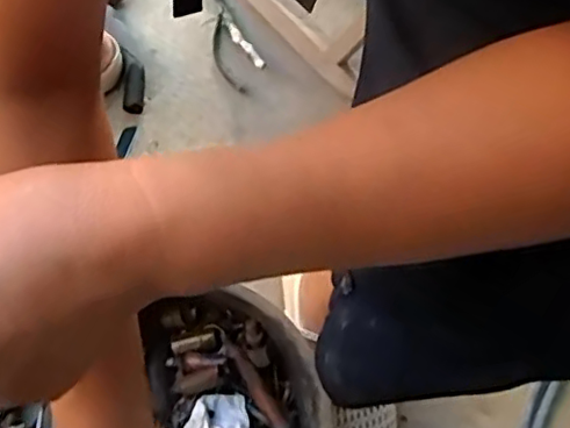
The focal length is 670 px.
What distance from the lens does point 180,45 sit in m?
0.834

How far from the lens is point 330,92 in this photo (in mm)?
820

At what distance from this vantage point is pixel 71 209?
0.720 ft

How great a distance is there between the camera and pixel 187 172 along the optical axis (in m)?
0.225

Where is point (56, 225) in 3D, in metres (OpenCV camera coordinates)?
(-0.078, 0.004, 0.217)

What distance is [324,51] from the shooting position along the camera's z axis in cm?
82.1

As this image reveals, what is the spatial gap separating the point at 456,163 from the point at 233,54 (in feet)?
2.071

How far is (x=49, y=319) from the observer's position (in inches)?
8.48

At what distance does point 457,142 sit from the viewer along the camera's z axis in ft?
0.783

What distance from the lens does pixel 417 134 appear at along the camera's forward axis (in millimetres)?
240

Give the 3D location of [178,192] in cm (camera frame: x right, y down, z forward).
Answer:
(-3.7, -0.8, 22.3)

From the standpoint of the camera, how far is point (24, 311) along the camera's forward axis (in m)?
0.212

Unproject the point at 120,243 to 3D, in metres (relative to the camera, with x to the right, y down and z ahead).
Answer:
(-0.056, 0.010, 0.219)

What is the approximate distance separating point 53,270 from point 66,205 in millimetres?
22

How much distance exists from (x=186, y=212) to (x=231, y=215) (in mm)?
15
